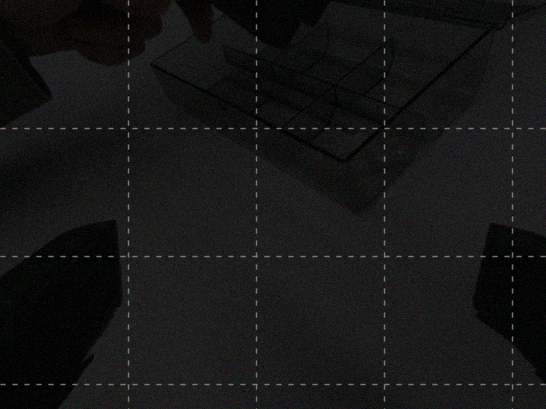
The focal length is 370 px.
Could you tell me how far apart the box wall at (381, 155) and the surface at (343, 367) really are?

around 3.8 in

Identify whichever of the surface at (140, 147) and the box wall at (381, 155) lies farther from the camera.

the surface at (140, 147)

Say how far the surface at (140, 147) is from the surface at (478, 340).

around 9.7 in

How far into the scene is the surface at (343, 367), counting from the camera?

around 6.0 in

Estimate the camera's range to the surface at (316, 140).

around 9.3 in

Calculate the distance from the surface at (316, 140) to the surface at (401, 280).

around 4.1 in

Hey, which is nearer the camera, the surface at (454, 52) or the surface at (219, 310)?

the surface at (219, 310)

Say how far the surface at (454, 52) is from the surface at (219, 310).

around 7.9 in

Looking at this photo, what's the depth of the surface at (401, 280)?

around 6.7 in

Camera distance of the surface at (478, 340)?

around 5.8 in

